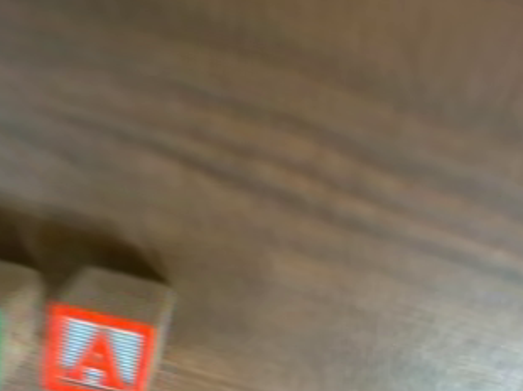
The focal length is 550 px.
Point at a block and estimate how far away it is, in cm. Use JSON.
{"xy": [110, 312], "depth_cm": 15.7}
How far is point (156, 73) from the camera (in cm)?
16.0
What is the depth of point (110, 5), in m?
0.15
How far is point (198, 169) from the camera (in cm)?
17.0
